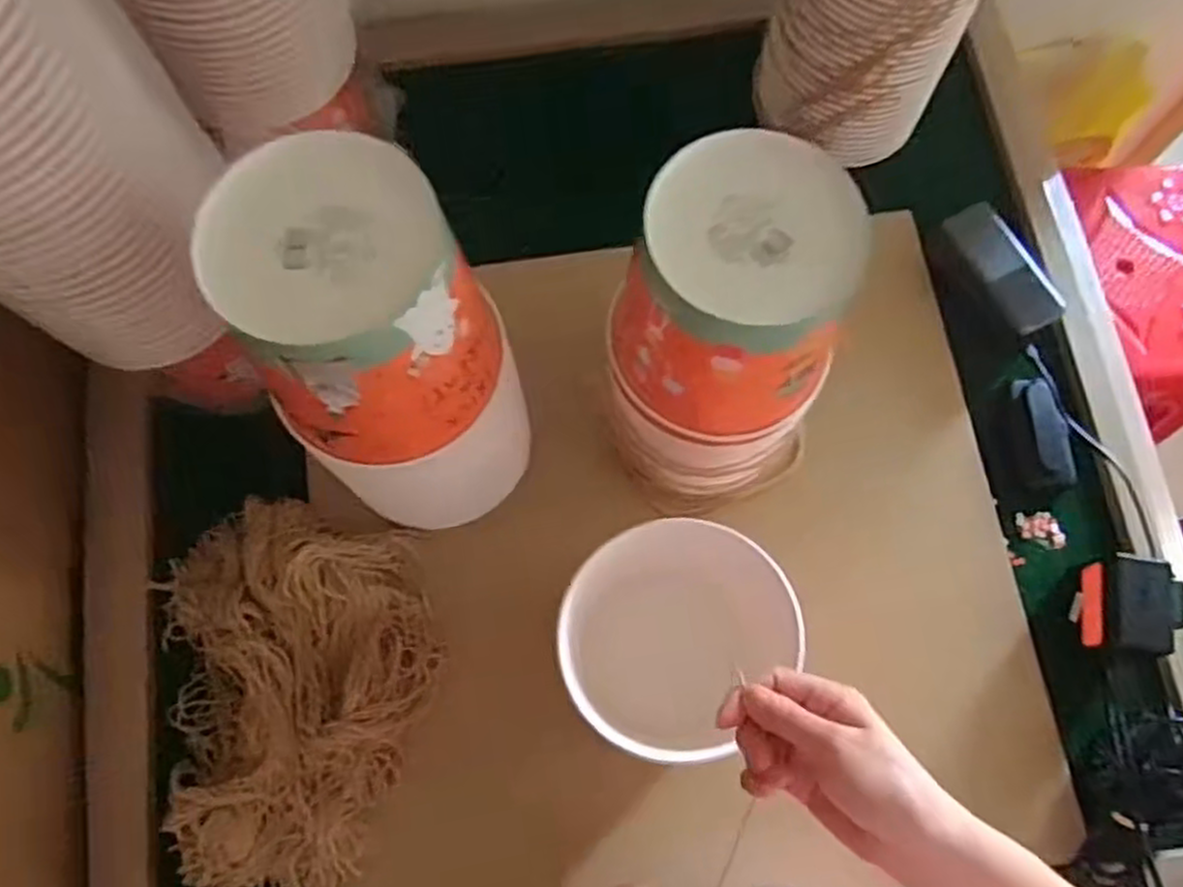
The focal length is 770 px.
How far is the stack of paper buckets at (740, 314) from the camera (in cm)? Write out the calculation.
Edges: (785, 133), (670, 492)
Physical size ~ 27.4 cm
Size in the image = sqrt((785 - 670)**2 + (492 - 133)**2) = 377 px
Distance from the camera = focal length * physical size / size in the image = 770 * 27.4 / 377 = 56.0 cm
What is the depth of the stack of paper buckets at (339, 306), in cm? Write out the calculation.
Edges: (264, 144), (466, 524)
Physical size ~ 29.2 cm
Size in the image = sqrt((466 - 264)**2 + (524 - 144)**2) = 430 px
Distance from the camera = focal length * physical size / size in the image = 770 * 29.2 / 430 = 52.3 cm
